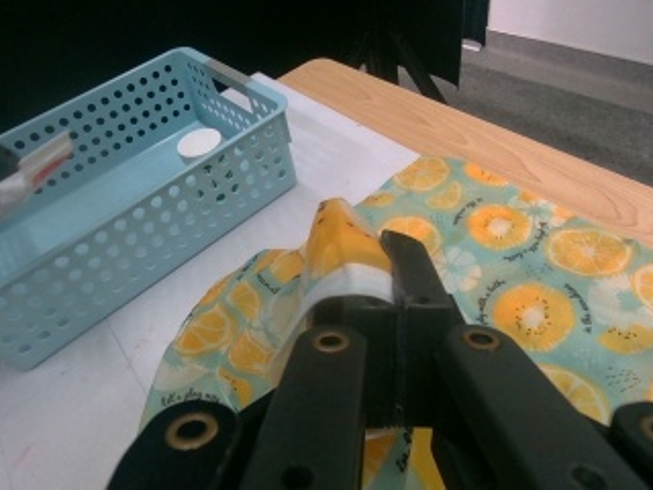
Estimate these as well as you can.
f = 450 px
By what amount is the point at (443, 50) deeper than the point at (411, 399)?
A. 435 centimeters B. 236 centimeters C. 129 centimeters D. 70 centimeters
C
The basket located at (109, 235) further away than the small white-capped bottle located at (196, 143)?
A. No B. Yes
A
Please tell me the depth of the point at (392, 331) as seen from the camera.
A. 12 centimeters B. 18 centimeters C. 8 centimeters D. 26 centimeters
C
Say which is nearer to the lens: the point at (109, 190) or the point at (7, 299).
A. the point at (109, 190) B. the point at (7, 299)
B
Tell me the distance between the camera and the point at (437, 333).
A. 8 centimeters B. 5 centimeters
A
